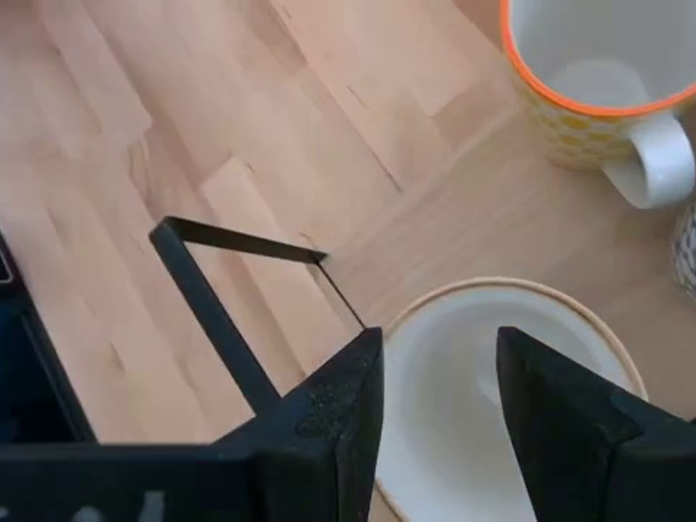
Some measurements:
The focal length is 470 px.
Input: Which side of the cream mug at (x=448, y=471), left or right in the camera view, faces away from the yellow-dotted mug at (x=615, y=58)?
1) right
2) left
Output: 2)
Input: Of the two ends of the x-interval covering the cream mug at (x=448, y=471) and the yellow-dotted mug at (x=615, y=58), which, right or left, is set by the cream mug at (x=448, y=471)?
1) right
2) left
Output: 2)
